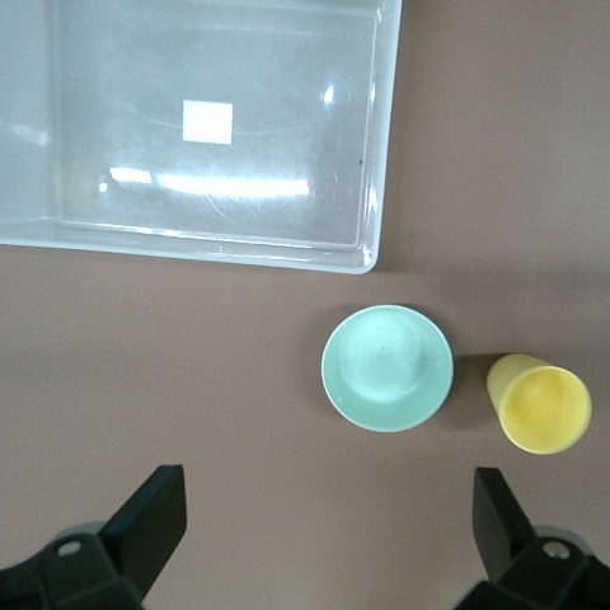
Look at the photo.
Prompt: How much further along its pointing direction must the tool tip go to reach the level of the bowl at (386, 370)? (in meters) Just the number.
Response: 0.319

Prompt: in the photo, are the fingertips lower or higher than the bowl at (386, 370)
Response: Lower

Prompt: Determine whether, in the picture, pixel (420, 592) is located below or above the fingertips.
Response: Below

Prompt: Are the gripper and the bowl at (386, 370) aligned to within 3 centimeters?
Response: No

